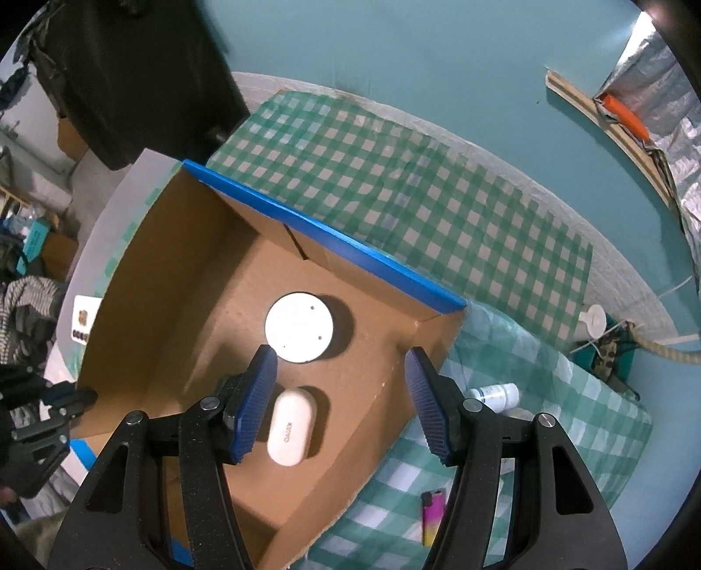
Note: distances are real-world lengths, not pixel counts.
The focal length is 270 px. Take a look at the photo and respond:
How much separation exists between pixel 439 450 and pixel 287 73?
983mm

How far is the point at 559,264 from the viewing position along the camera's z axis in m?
0.549

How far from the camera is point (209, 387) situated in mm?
238

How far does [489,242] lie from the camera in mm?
591

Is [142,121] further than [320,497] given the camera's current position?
Yes

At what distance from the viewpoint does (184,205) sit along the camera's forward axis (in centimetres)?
19.4

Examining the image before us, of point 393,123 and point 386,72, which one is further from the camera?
point 393,123

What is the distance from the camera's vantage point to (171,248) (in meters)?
0.206

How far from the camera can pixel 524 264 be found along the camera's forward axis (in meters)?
0.571

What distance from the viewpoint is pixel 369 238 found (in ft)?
1.962

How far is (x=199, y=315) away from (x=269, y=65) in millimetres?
872

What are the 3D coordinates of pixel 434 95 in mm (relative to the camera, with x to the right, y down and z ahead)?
(236, -464, 519)

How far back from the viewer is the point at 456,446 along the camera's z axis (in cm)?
6.2

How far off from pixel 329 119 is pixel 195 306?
692 mm

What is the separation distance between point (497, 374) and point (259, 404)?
228 mm

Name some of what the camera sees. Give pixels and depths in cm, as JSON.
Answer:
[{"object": "puck", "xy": [299, 328], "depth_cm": 21.6}, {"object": "small white bottle", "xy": [495, 394], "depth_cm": 19.4}, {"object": "box", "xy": [184, 245], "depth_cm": 21.9}, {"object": "white case", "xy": [289, 428], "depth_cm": 20.0}]

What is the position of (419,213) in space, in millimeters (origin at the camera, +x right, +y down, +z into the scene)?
(190, -166, 602)

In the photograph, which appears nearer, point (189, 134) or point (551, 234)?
point (551, 234)
